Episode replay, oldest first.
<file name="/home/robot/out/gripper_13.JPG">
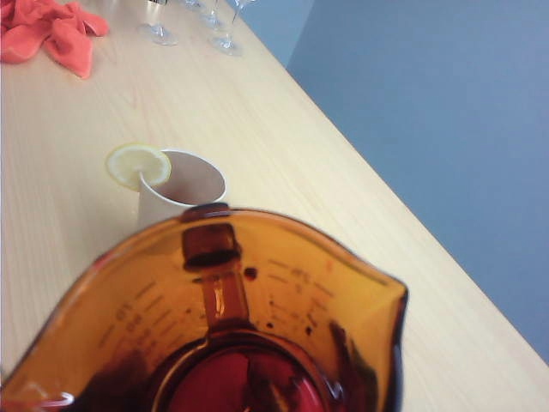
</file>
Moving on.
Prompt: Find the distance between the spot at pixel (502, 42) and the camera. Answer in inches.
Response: 56.7

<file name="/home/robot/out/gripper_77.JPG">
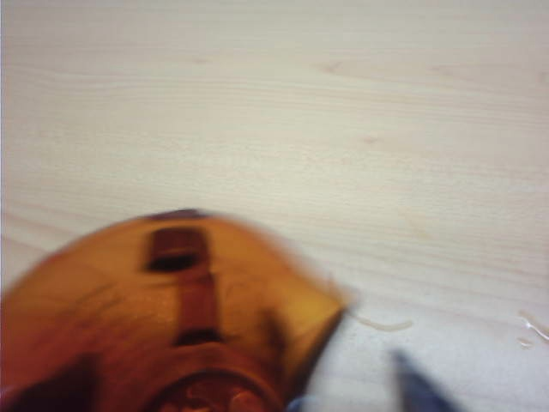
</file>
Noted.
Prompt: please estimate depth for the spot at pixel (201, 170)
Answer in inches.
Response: 7.7

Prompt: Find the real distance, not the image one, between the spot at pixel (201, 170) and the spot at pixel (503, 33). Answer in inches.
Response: 10.1

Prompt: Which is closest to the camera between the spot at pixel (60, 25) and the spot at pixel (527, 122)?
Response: spot at pixel (527, 122)

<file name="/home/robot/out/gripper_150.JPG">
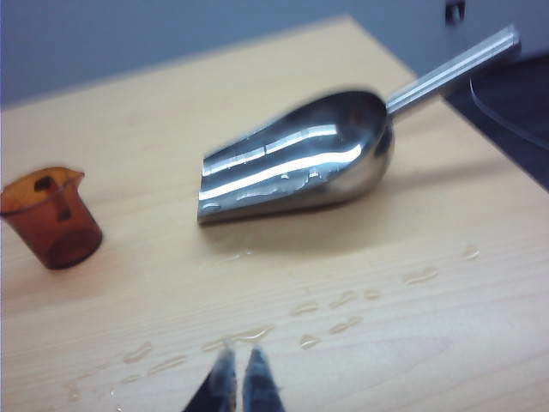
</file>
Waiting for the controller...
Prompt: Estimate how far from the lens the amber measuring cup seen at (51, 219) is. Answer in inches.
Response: 11.2

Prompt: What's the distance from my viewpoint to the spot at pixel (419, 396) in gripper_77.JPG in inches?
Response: 4.5

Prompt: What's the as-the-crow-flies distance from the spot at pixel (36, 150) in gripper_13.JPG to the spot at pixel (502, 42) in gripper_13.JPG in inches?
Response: 62.2

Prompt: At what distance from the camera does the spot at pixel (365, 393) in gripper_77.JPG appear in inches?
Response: 4.6

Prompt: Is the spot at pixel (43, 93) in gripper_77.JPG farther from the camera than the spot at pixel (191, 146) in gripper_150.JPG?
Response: no

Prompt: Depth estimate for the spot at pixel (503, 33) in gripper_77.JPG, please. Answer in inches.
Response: 11.6

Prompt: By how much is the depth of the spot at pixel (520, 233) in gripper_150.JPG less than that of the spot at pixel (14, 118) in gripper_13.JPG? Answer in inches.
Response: 7.4

